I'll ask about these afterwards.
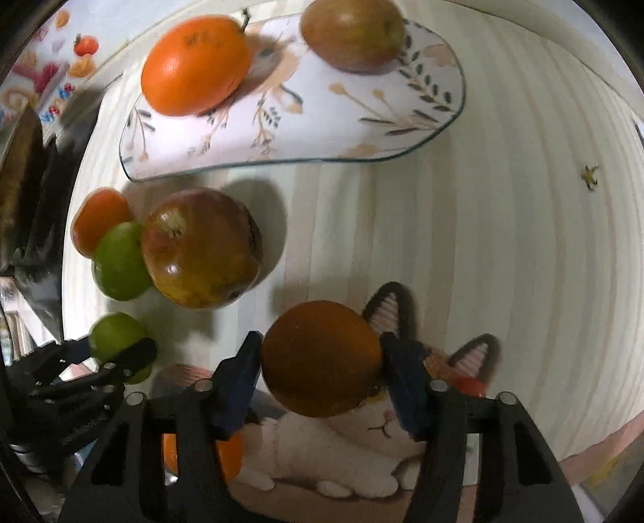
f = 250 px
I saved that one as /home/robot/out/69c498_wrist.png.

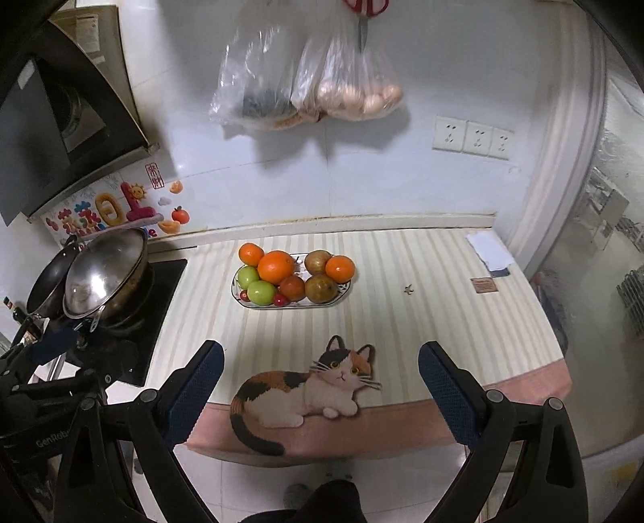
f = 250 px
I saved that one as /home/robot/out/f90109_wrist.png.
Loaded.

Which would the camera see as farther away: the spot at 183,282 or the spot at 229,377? The spot at 183,282, it's more distant.
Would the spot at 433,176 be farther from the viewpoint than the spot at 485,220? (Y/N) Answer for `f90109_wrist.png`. N
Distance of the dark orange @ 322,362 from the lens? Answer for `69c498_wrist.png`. About 9.3 centimeters from the camera.
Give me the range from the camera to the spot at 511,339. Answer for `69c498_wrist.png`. Around 11.6 centimeters.
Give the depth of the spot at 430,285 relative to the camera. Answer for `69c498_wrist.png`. 12.8 centimeters from the camera.
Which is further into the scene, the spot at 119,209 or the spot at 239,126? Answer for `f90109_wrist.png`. the spot at 119,209
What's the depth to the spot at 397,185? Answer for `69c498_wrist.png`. That's 13.3 centimeters.
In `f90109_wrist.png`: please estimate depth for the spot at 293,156 54.8 centimeters or so.
